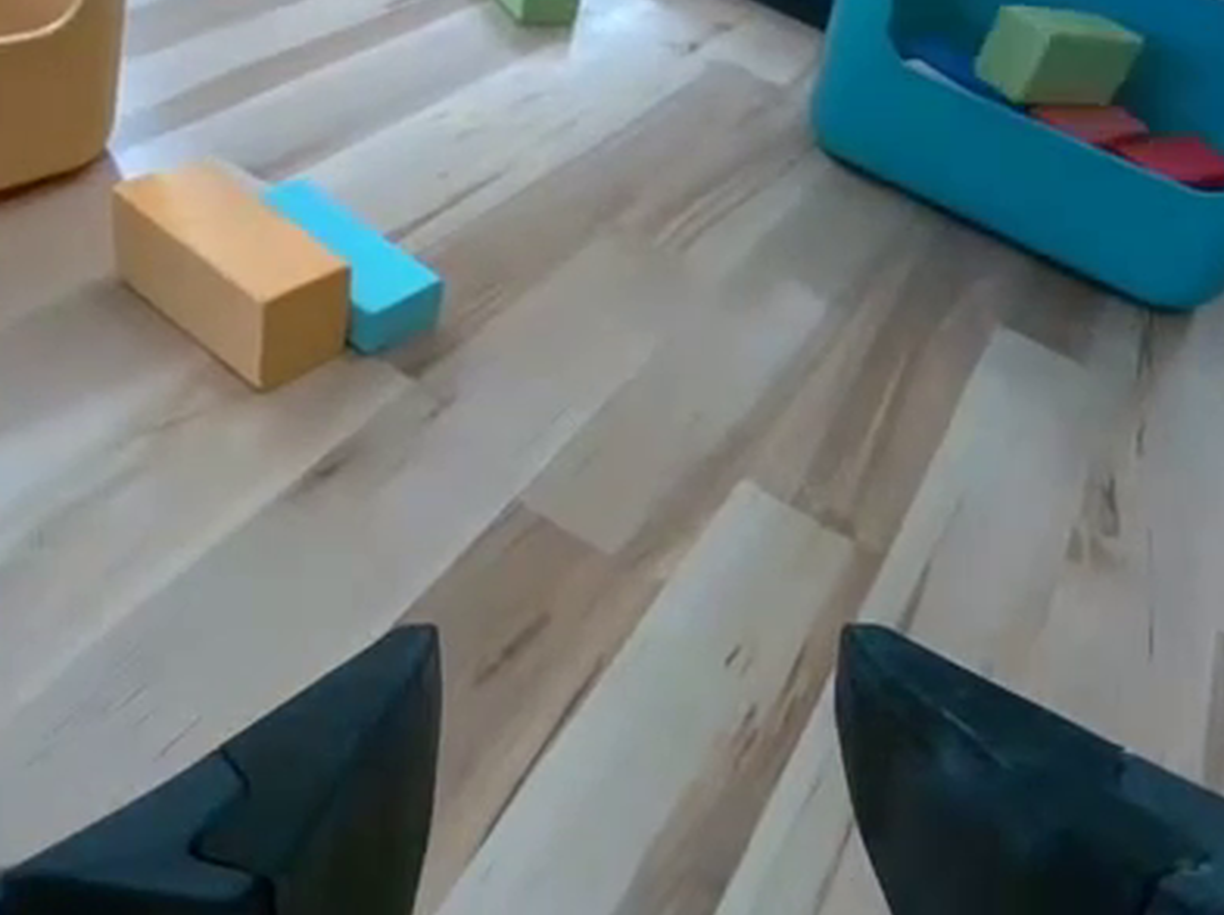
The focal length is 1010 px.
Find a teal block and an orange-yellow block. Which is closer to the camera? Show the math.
Teal block: pixel (397, 287), depth ≈ 27.9 cm
Orange-yellow block: pixel (222, 262), depth ≈ 24.8 cm
Comparison: 24.8 < 27.9
Answer: orange-yellow block
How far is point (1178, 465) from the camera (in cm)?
32.7
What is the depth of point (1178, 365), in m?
0.371
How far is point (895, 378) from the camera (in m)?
0.327
